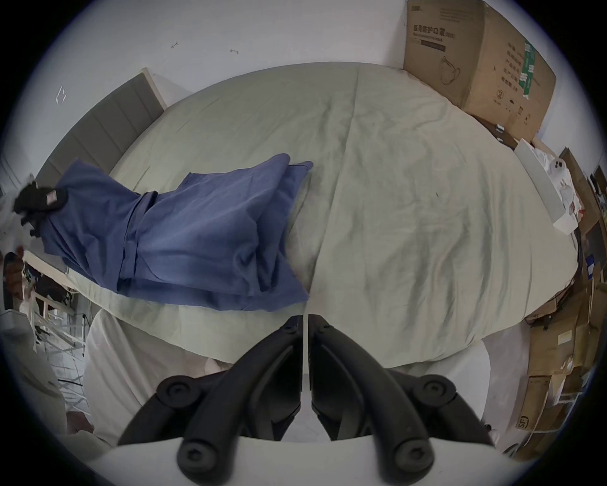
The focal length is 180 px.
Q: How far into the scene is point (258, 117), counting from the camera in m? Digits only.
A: 0.317
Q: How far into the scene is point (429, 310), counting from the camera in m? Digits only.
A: 0.136
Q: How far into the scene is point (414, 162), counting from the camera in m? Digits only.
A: 0.215
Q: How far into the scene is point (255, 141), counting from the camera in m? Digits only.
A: 0.272
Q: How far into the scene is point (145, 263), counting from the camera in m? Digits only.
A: 0.177
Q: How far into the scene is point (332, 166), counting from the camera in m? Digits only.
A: 0.222
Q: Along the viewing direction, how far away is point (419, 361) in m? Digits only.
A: 0.119
